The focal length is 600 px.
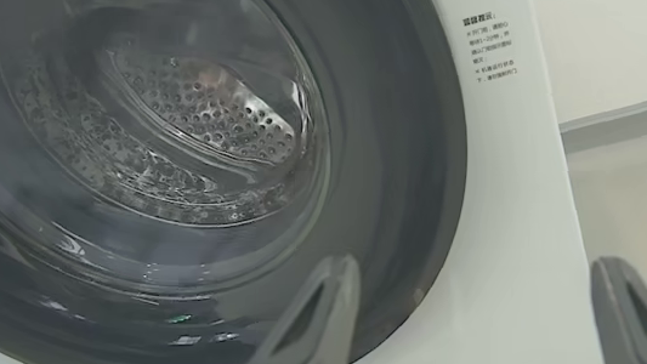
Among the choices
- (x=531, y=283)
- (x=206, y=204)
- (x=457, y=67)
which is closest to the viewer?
(x=457, y=67)

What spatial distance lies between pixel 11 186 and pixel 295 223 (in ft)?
0.750

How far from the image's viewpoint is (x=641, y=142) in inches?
41.73

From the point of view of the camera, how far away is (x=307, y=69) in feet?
1.411

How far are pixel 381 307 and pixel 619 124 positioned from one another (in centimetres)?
84.8

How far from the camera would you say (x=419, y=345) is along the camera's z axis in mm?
508

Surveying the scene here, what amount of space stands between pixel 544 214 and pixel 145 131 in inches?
12.78

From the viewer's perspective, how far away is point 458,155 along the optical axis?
0.401m

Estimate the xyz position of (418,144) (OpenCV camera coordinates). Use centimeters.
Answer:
(6.3, -2.5, 40.3)

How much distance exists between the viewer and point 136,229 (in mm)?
556

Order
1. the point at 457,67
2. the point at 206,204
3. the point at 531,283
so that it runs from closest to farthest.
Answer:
the point at 457,67, the point at 531,283, the point at 206,204

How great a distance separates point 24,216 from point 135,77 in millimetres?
154

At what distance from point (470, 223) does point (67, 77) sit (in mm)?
326

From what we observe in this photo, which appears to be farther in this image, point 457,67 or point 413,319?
point 413,319

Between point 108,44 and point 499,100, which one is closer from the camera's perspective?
point 499,100

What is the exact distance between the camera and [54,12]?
1.594 ft

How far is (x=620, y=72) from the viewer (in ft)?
3.258

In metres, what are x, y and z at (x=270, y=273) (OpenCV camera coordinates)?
(-0.044, 0.077, 0.512)

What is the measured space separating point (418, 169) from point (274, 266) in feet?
0.542

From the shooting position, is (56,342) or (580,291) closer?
(580,291)

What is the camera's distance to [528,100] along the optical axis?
1.324ft

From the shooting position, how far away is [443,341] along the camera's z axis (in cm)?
50.2

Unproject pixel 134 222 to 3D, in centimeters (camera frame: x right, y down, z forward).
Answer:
(-16.0, 3.7, 55.5)
